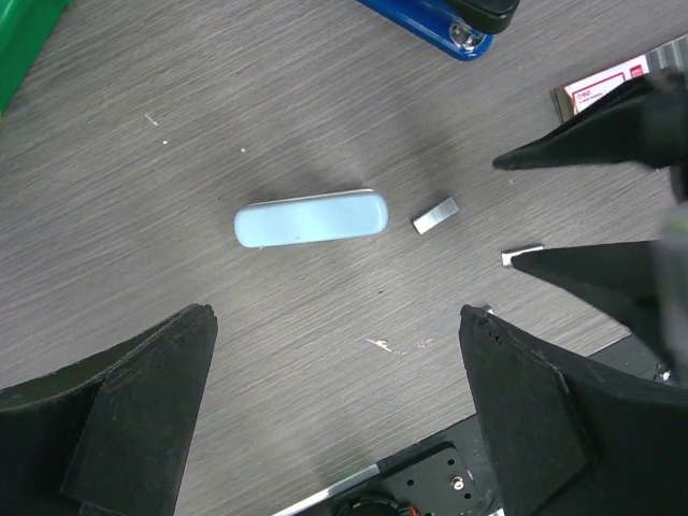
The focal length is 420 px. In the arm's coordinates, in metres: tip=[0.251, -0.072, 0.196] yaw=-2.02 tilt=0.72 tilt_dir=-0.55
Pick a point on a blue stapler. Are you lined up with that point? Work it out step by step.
Blue stapler: pixel (455, 27)
Spot straight below the gripper: (317, 246)
Offset right in the picture ≈ 0.099 m
Offset up in the picture ≈ 0.159 m
Picture right, in the arm's axes = (cos(yaw), sin(yaw)) = (cos(-2.02), sin(-2.02)) = (-0.434, -0.901)
Picture up, in the arm's axes = (-sin(yaw), cos(yaw)) = (0.901, -0.434)
Move = offset right × picture right + offset up × picture up = 0.099 × (-0.434, -0.901) + 0.159 × (0.901, -0.434) = (0.100, -0.158) m
New position = tip + move = (0.251, -0.072) + (0.100, -0.158) = (0.351, -0.230) m
Length of the move = √(0.100² + (-0.158)²) = 0.187 m
Lined up (within 0.02 m)? 0.187 ≥ 0.02, so no
